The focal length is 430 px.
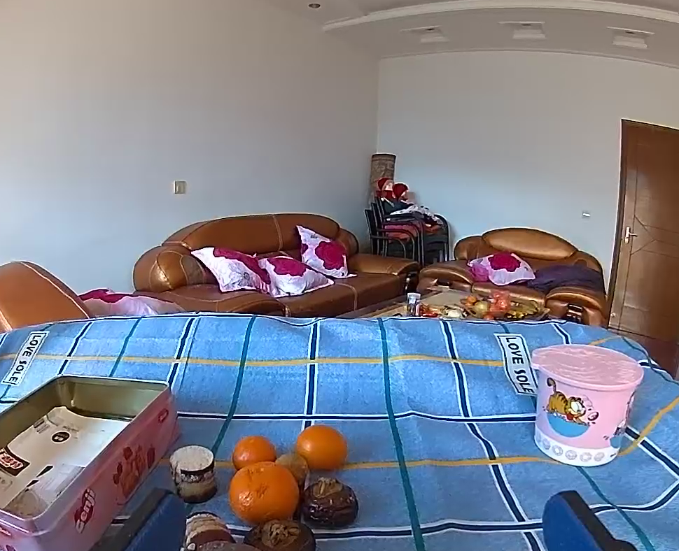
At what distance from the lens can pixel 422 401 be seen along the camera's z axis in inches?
16.33

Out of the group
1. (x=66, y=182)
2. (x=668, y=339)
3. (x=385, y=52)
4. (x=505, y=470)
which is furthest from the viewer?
(x=385, y=52)

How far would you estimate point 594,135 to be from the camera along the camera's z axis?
3.458 metres

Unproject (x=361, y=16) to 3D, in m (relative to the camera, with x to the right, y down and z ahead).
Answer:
(0.166, -2.516, 3.576)

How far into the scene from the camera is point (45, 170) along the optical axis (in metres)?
1.993

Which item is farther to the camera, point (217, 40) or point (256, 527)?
point (217, 40)

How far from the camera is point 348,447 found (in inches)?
13.34

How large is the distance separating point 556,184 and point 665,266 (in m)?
1.312

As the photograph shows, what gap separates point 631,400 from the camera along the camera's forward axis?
0.288 m

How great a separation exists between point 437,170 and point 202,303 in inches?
121.60

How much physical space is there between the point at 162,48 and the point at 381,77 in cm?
273.7

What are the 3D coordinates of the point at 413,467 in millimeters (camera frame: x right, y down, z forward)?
(58, 148, 307)

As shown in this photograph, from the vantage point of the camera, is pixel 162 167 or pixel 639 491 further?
pixel 162 167

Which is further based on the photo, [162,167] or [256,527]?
[162,167]

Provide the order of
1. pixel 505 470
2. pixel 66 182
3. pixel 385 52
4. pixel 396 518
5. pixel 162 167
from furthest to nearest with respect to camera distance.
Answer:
pixel 385 52 > pixel 162 167 > pixel 66 182 > pixel 505 470 > pixel 396 518

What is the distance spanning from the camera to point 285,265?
279.1 cm

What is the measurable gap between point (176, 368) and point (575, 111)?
14.110 feet

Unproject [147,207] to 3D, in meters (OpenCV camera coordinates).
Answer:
(-1.246, -0.495, 2.609)

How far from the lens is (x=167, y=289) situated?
2383mm

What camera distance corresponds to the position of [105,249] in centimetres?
238.4

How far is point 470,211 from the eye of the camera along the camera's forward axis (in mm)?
4199

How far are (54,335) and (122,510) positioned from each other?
34.6 centimetres

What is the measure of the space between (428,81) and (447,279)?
2365 mm
